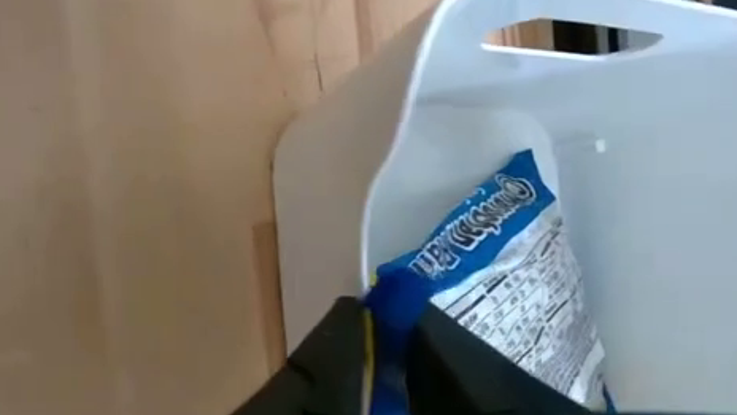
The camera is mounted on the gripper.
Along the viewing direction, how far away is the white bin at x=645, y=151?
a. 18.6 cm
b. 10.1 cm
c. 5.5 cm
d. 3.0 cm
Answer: a.
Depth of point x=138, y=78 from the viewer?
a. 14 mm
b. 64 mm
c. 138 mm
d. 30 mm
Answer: c.
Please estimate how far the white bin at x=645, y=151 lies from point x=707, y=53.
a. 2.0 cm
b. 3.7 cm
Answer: b.
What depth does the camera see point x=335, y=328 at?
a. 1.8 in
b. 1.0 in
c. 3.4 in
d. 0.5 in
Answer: c.
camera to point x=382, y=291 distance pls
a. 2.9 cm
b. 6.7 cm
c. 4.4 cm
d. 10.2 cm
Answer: d.
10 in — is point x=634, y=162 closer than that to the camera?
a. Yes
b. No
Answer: a.
